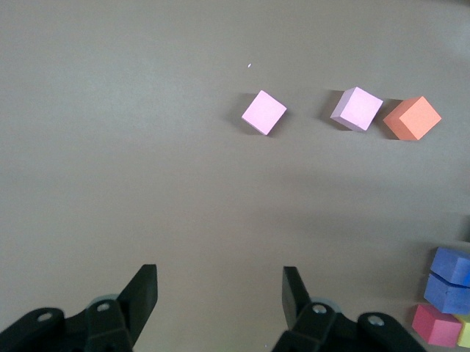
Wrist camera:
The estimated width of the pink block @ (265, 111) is 6.0 centimeters.
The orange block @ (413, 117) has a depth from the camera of 54.2 centimeters.
